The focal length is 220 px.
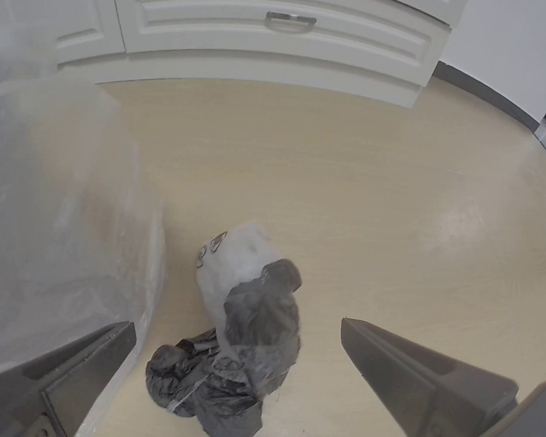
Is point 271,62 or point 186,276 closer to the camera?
point 186,276

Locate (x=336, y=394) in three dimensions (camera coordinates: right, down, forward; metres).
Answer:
(0.070, 0.176, 0.193)

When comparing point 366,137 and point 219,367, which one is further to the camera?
point 366,137

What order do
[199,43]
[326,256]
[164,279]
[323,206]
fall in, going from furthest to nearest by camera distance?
[199,43]
[323,206]
[326,256]
[164,279]

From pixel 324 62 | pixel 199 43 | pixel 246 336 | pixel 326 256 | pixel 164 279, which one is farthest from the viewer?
pixel 324 62

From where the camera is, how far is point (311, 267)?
0.268 m

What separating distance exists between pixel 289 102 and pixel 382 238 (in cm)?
36.0

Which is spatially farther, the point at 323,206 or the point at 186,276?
the point at 323,206

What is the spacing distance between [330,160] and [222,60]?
376 mm

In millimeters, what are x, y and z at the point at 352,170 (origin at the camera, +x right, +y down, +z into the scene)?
(138, -81, 380)

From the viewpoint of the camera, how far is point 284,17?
390 mm

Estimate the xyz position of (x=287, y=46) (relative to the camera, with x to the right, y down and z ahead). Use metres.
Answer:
(0.049, -0.398, 0.446)

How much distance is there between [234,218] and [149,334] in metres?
0.171

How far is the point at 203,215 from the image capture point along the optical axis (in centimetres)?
28.4

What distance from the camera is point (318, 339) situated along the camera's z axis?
0.223 meters

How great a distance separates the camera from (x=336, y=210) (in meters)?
0.324

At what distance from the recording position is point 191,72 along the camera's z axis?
49.3 centimetres

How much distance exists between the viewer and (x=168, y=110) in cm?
41.1

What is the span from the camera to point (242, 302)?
0.154 m

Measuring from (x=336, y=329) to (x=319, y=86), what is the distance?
0.570m

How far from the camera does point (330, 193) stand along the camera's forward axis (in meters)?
0.341

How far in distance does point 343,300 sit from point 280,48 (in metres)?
0.531

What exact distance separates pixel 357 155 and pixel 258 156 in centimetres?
18.9
